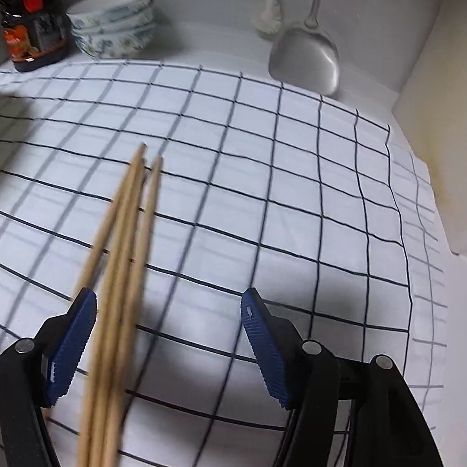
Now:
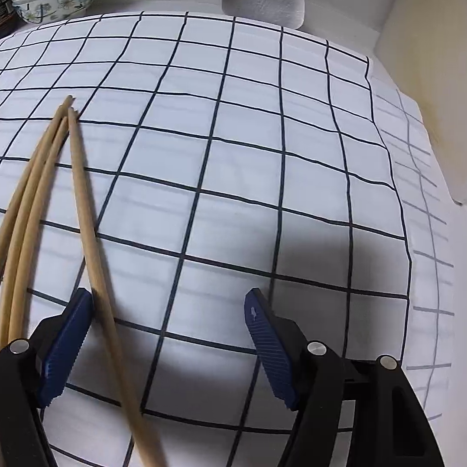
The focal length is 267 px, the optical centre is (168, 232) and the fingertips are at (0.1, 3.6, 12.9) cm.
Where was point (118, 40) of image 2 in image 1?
[180, 92]
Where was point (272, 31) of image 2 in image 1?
[312, 100]
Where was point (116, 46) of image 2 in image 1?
[179, 98]
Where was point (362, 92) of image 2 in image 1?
[382, 159]
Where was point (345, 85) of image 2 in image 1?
[369, 152]
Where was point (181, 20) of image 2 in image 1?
[236, 80]
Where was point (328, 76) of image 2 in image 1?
[355, 144]
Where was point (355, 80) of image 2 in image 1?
[378, 148]
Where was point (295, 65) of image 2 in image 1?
[330, 133]
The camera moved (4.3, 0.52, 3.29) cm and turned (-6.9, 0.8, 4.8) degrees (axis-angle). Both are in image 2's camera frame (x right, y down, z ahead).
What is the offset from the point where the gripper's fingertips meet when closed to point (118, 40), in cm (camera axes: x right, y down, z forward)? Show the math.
In image 1: (180, 92)
Lens distortion: too large to triangulate
Estimated depth ≈ 20.3 cm
Right of the camera ≈ -4.8 cm
Down from the camera ≈ -18.3 cm
Offset = (right, down, depth) - fingertips = (-4.8, -18.3, 20.3) - (0.1, 3.6, 12.9) = (-4.9, -21.9, 7.4) cm
Between the fingers? no
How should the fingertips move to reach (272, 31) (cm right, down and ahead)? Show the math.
In image 1: (312, 100)
Lens distortion: too large to triangulate
Estimated depth ≈ 18.5 cm
Right of the camera ≈ 9.8 cm
Down from the camera ≈ -18.9 cm
Offset = (right, down, depth) - fingertips = (9.8, -18.9, 18.5) - (0.1, 3.6, 12.9) = (9.7, -22.5, 5.6) cm
Between the fingers? no
